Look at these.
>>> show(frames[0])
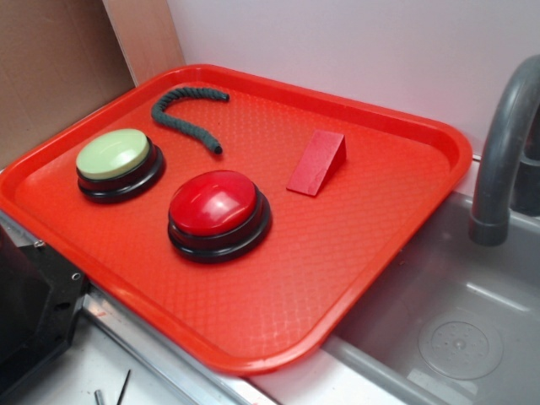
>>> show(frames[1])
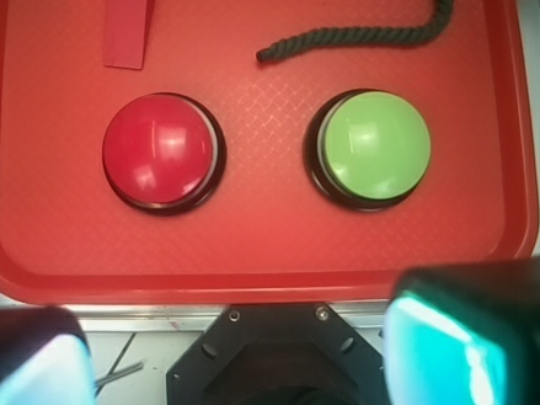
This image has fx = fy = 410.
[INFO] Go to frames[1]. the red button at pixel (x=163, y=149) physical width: 8 centimetres
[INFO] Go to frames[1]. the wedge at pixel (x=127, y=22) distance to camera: 30 centimetres
